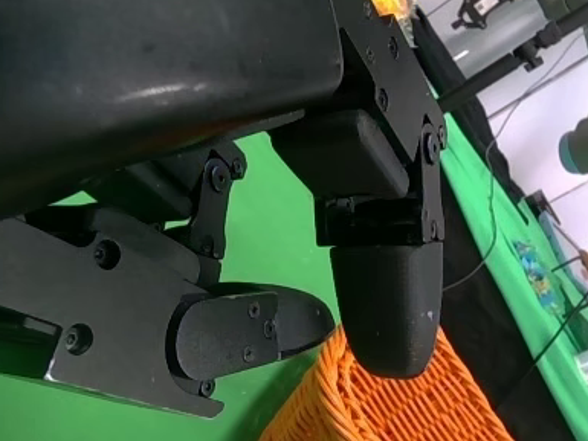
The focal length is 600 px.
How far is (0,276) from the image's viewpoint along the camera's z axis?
0.077 m

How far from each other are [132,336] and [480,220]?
83.2cm

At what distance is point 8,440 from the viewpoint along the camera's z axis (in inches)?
8.91

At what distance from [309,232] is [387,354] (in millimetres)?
398

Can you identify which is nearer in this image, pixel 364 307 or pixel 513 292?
pixel 364 307

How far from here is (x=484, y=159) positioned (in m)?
1.112

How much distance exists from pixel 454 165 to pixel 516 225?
0.858ft

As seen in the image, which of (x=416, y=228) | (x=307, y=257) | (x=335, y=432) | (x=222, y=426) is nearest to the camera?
(x=416, y=228)

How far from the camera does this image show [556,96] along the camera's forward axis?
168.2 centimetres

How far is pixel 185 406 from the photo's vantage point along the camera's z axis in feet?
0.342

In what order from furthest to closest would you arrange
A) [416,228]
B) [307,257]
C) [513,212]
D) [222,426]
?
[513,212], [307,257], [222,426], [416,228]

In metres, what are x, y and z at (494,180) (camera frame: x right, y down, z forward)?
(0.352, -0.070, 1.036)

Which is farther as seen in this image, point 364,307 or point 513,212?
point 513,212

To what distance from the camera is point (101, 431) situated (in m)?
0.259

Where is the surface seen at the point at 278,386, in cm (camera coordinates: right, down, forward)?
(-0.9, 10.4, 37.4)

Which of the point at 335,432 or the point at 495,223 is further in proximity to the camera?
the point at 495,223

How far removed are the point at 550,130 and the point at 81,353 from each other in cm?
182.4

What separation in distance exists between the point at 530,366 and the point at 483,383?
7.7cm

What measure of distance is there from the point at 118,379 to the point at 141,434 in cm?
20.1

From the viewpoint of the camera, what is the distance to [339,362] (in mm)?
282

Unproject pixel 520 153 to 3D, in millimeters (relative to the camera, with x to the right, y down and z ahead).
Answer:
(674, -201, 1752)

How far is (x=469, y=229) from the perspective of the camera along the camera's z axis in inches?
33.72

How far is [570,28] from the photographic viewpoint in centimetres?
75.7
